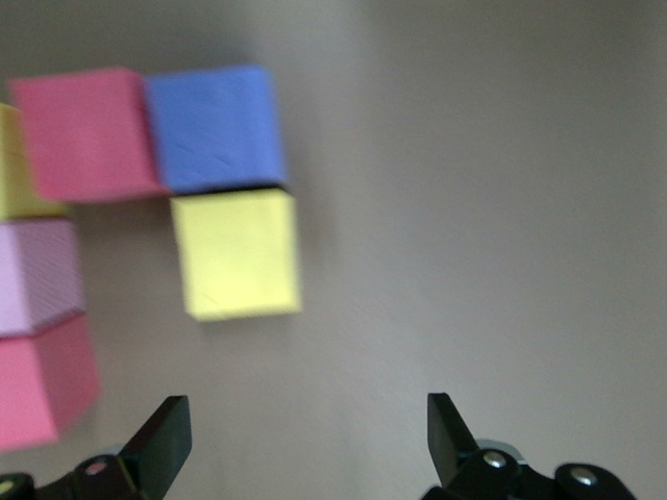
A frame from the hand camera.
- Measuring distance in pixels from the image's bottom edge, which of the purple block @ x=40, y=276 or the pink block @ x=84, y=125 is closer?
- the purple block
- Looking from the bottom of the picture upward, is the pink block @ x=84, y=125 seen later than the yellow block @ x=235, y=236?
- yes
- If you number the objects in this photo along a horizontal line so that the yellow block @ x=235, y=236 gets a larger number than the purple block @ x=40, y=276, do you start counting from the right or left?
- left
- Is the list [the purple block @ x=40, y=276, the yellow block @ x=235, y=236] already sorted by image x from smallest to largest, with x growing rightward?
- yes
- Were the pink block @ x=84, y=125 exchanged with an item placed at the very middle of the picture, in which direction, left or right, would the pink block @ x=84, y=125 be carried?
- right
